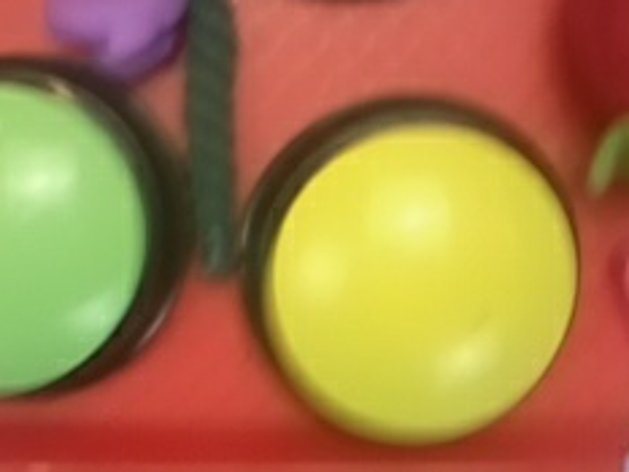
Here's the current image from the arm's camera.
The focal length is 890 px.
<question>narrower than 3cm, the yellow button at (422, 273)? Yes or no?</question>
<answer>No</answer>
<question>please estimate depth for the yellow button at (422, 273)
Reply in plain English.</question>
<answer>The camera depth at the yellow button at (422, 273) is 19.7cm.</answer>
